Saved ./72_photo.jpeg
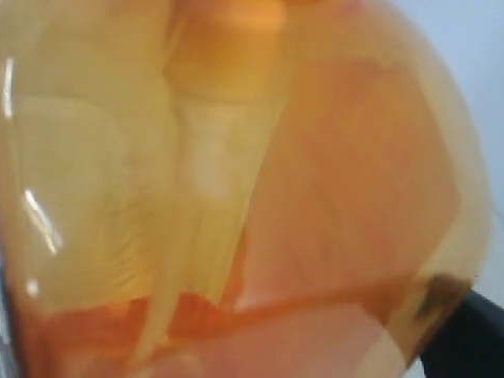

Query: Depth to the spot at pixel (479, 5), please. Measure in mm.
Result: Approximately 408 millimetres.
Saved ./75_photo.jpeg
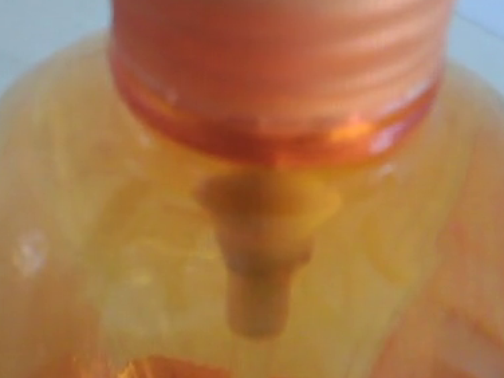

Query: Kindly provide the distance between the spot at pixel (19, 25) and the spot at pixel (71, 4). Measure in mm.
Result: Roughly 36 millimetres.
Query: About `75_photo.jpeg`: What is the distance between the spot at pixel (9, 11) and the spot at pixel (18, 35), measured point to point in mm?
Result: It's about 17 millimetres.
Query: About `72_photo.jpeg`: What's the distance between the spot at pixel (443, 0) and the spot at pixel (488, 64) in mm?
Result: Looks like 76 millimetres.
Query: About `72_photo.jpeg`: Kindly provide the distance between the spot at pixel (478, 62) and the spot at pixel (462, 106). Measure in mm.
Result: About 37 millimetres apart.
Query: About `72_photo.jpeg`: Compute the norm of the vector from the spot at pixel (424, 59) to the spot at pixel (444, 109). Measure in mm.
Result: Estimated: 51 millimetres.
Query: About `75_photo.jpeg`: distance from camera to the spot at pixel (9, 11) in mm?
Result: Estimated at 356 millimetres.
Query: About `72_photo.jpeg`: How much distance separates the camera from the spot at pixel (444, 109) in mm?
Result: Approximately 448 millimetres.
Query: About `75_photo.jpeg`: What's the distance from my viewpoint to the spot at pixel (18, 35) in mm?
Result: Depth: 349 millimetres.
